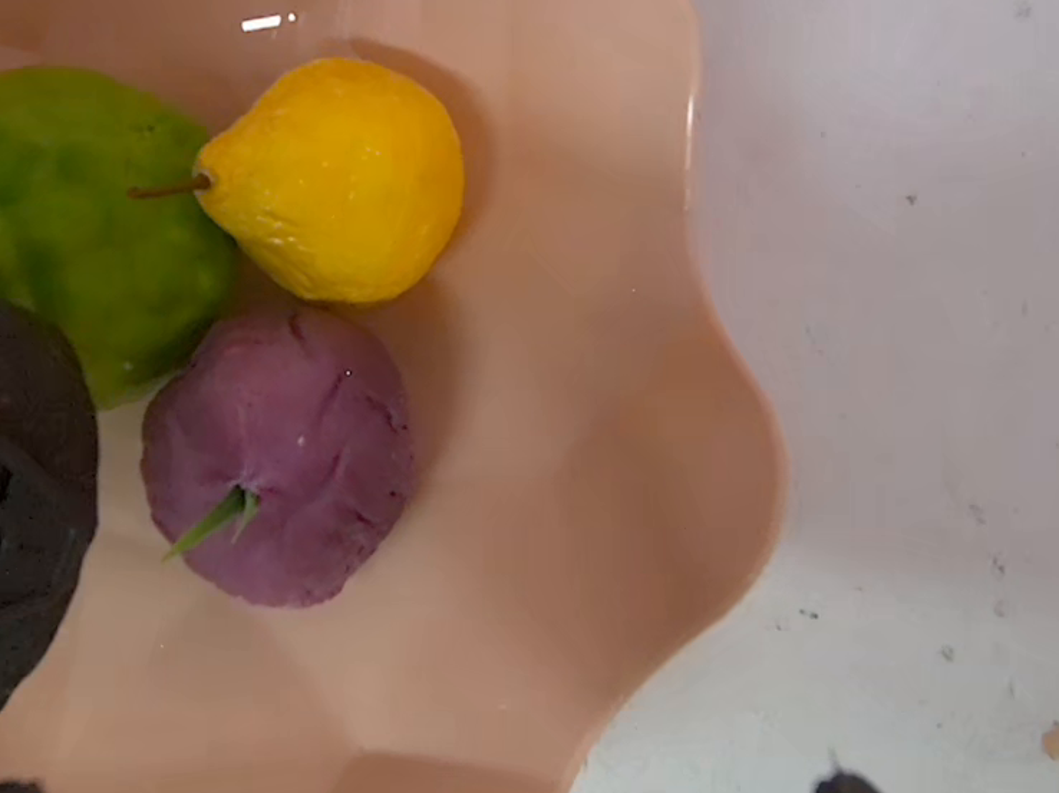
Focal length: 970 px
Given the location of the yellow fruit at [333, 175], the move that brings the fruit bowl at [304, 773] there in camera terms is 1 centimetre right, 11 centimetres up and 1 centimetre back.
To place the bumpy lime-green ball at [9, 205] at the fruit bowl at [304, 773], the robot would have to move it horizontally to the right in the image.
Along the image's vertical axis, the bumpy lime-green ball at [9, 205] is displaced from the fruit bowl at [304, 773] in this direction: up.
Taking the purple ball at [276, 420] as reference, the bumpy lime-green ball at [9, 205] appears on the left side in the photo.
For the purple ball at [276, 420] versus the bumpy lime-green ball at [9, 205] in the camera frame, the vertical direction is down.
